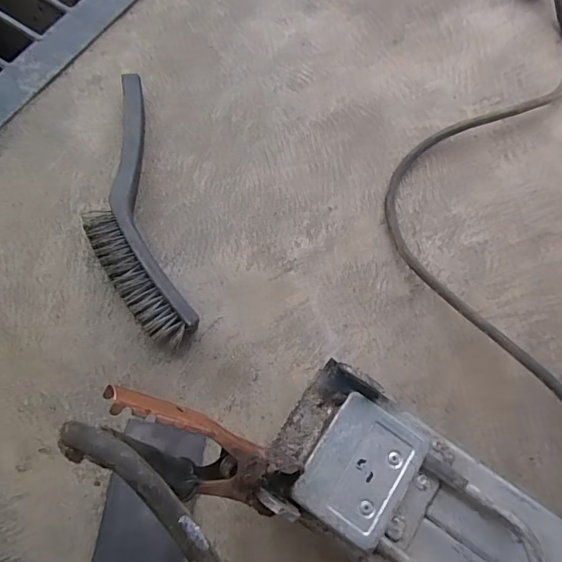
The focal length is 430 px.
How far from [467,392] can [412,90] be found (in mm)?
328

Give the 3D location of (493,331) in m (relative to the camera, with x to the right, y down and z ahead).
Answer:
(0.185, 0.044, 0.372)

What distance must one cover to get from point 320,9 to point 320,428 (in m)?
0.478

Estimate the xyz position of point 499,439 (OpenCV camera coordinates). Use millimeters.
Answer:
(192, 139, 376)

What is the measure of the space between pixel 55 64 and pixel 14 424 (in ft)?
1.243

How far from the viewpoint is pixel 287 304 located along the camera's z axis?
0.407 meters

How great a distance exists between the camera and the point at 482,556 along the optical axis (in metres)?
0.277

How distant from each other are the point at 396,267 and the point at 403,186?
89 millimetres

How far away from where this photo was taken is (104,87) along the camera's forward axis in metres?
0.472

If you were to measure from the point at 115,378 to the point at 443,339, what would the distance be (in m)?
0.303

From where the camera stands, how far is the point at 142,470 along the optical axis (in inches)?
6.51

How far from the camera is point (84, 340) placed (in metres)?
0.392

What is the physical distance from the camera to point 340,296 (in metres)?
0.411

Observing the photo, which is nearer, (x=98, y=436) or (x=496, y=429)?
(x=98, y=436)

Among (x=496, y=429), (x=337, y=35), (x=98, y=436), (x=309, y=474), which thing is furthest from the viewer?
(x=337, y=35)

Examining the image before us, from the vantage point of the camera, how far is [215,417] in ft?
1.233

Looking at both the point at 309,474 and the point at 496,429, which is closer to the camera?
the point at 309,474

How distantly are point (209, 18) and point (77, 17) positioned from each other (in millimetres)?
148

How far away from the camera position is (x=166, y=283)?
0.376 meters

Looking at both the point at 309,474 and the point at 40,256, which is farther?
the point at 40,256

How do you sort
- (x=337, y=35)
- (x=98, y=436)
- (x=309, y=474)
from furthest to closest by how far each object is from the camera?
(x=337, y=35) → (x=309, y=474) → (x=98, y=436)

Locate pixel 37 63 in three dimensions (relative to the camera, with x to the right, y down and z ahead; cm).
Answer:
(-26.7, -23.9, 47.1)

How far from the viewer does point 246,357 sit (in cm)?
39.2
